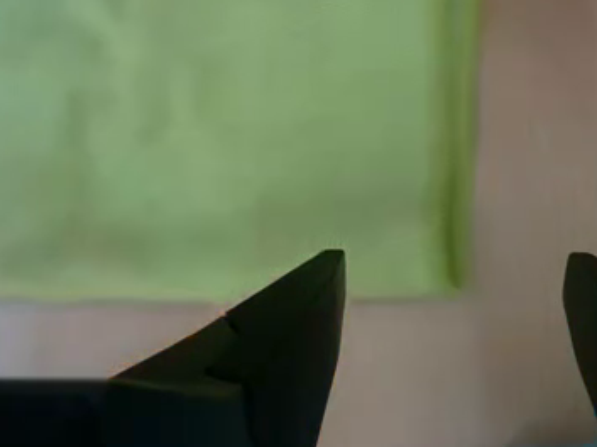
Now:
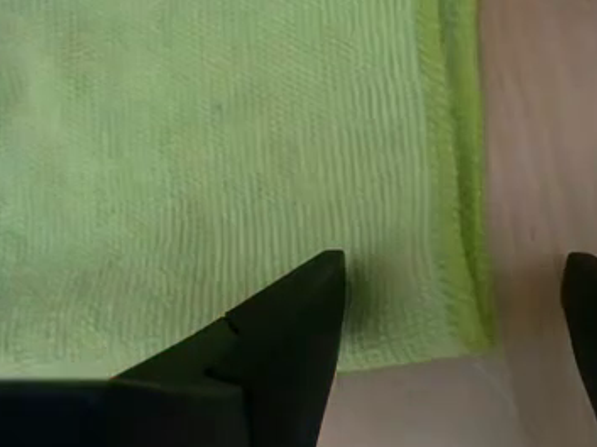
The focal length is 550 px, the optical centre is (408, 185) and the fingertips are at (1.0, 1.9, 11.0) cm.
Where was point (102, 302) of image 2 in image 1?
[211, 249]
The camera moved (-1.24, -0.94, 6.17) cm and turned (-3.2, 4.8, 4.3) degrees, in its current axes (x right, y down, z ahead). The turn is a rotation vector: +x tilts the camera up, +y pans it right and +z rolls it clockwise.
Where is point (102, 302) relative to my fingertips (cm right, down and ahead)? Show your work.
In image 1: (211, 249)
Lens distortion: small
Without the rotation = (211, 249) rotated by (3.2, -4.8, -4.3) degrees = (163, 236)
Disparity in y = 236 - 302 = -66 px
Pixels from centre = 236 - 185 = 51 px
Depth = (focal length * move down - pixels from centre * move ahead) / disparity = (550 * (-0.94) - 51 * 6.17) / (-66) = (-517 - 314.67) / (-66) = -831.67 / (-66) = 12.6 cm
Right of the camera = (x - centre x) * depth / focal length = (102 - 408) * 12.6 / 550 = -7.0 cm
Down from the camera = (y - centre y) * depth / focal length = (302 - 185) * 12.6 / 550 = 2.7 cm
From the fingertips = (right, down, depth) - fingertips = (-7.0, 2.7, 12.6) - (1.0, 1.9, 11.0) = (-8.0, 0.8, 1.6) cm
Between the fingers? no
